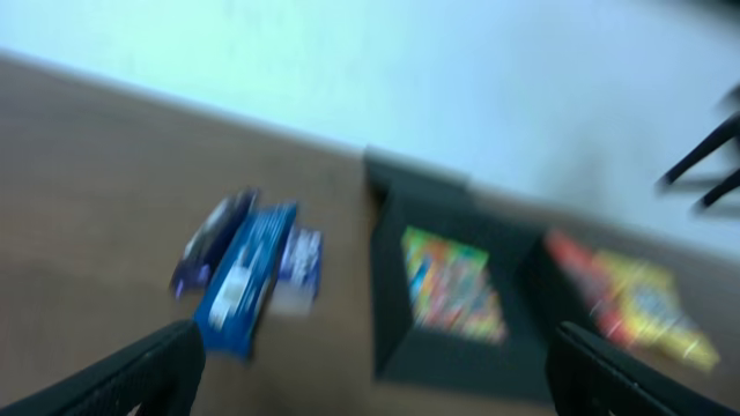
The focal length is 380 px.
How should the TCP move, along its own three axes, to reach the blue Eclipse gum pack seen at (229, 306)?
Left 10.9 centimeters, then down 12.2 centimeters, then forward 15.4 centimeters.
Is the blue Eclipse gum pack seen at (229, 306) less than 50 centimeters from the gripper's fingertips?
Yes.
